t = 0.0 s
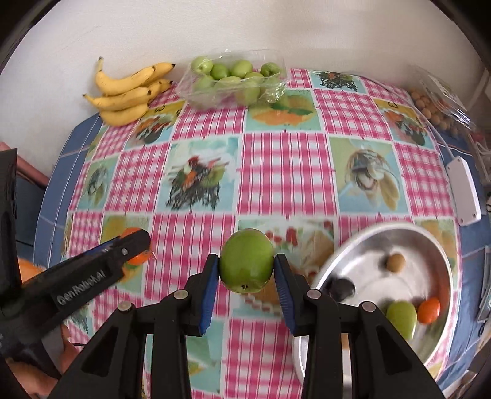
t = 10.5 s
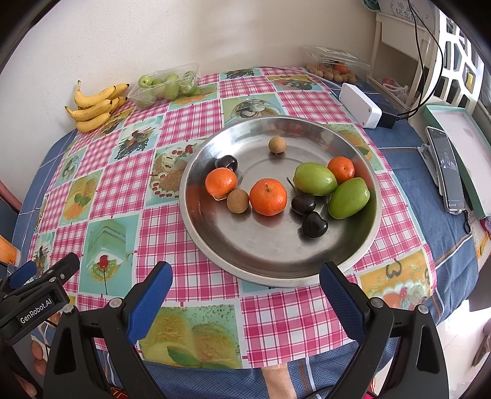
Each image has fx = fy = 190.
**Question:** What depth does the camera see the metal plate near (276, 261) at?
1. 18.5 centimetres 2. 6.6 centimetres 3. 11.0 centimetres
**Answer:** 1.

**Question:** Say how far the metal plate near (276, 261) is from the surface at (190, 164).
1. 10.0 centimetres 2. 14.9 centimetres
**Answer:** 2.

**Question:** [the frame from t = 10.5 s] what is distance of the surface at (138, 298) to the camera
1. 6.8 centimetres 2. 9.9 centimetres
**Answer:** 1.

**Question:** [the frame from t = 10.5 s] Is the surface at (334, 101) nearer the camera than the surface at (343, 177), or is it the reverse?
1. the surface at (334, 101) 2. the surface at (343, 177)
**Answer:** 2.

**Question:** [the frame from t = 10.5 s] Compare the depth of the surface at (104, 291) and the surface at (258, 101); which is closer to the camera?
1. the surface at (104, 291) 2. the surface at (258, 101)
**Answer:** 1.

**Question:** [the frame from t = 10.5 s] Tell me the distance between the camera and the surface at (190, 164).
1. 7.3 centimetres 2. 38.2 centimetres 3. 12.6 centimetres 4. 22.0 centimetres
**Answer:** 4.

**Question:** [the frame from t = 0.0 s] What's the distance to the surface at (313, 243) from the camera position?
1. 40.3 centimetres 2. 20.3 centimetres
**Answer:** 2.

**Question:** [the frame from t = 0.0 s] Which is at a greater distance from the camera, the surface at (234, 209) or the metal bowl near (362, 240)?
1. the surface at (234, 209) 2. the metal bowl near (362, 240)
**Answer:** 1.

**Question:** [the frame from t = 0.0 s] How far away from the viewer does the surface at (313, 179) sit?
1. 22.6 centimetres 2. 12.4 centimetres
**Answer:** 1.

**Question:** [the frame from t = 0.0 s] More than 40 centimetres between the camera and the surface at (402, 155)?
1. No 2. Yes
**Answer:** 1.

